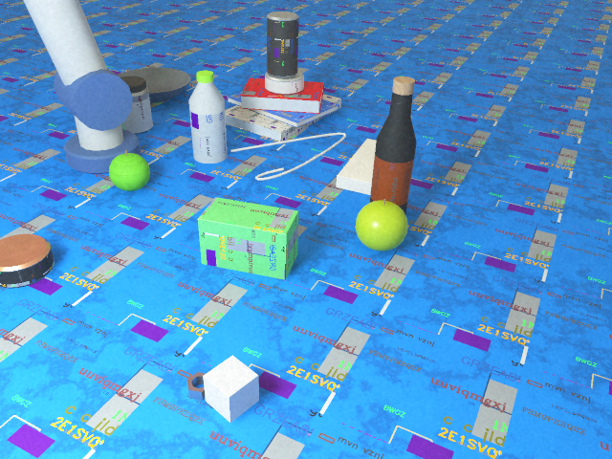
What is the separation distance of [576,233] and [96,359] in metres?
0.73

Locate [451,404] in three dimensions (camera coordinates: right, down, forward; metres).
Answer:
(0.158, 0.190, 0.614)

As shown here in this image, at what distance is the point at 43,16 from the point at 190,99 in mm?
263

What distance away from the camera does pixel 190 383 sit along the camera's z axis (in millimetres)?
610

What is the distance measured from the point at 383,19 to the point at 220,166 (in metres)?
1.27

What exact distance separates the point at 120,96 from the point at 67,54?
105 mm

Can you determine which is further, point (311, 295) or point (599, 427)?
point (311, 295)

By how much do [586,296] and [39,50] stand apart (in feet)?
5.10

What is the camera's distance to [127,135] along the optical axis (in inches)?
42.59

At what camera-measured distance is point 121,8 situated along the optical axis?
2.08m

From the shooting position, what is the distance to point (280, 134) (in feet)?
3.78

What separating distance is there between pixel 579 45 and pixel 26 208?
68.25 inches

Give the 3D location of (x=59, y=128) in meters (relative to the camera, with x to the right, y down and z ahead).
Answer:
(-0.513, -0.210, 1.182)

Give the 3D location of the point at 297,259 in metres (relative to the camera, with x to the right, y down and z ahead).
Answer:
(-0.012, 0.044, 0.826)

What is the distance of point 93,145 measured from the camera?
1018 millimetres

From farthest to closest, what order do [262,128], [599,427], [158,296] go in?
[262,128] → [158,296] → [599,427]

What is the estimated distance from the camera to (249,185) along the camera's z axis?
1.00 metres

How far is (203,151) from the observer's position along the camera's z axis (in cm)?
105.7

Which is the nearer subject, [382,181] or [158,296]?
[158,296]

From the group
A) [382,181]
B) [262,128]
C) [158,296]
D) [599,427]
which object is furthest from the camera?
[262,128]

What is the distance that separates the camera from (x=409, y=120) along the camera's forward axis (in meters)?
0.82

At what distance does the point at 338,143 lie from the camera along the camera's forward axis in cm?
115.5

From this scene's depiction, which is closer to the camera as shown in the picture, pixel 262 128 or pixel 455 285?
pixel 455 285
